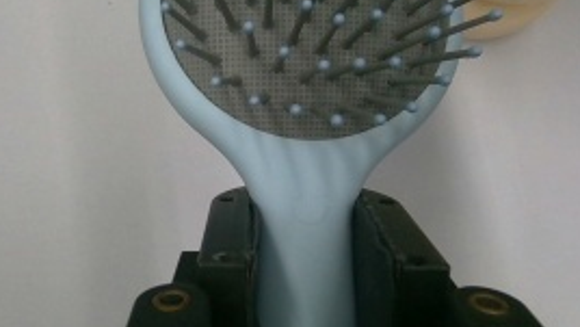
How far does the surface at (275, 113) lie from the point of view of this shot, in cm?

9.2

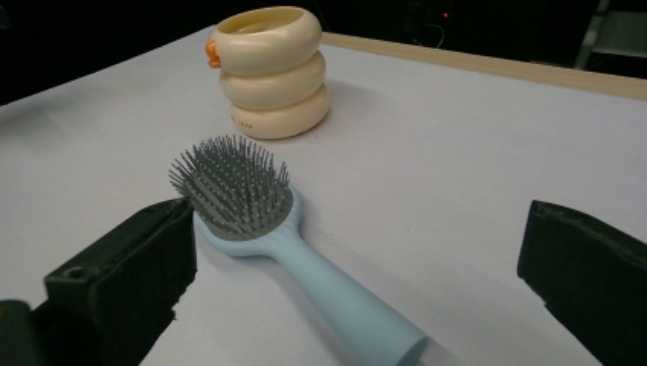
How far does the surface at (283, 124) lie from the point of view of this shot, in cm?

30.7

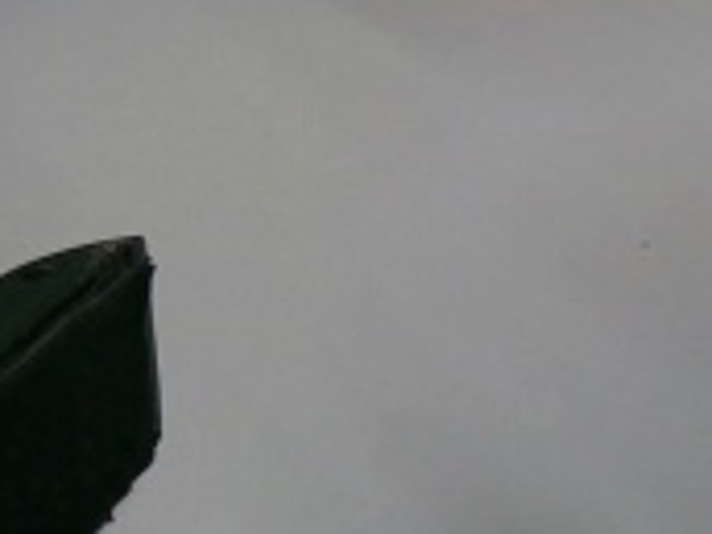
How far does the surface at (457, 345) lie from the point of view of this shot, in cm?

20.3

